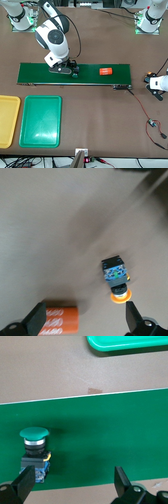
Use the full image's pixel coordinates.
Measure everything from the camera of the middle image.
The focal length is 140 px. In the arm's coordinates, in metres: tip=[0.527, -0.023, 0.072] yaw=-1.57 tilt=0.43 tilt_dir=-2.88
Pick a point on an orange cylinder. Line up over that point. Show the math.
Orange cylinder: pixel (60, 320)
Where the gripper would land: (83, 267)
Offset right in the picture ≈ -0.048 m
Offset up in the picture ≈ -0.084 m
Picture right, in the arm's axes = (cos(yaw), sin(yaw)) = (cos(-1.57), sin(-1.57)) = (0.001, -1.000)
Picture up, in the arm's axes = (-sin(yaw), cos(yaw)) = (1.000, 0.001)
Move = offset right × picture right + offset up × picture up = -0.048 × (0.001, -1.000) + (-0.084) × (1.000, 0.001) = (-0.084, 0.048) m
Goal = tip + move = (0.527, -0.023) + (-0.084, 0.048) = (0.443, 0.025) m
Distance to move = √((-0.084)² + 0.048²) = 0.097 m
Lined up to begin with (within 0.02 m)? 0.097 ≥ 0.02, so no
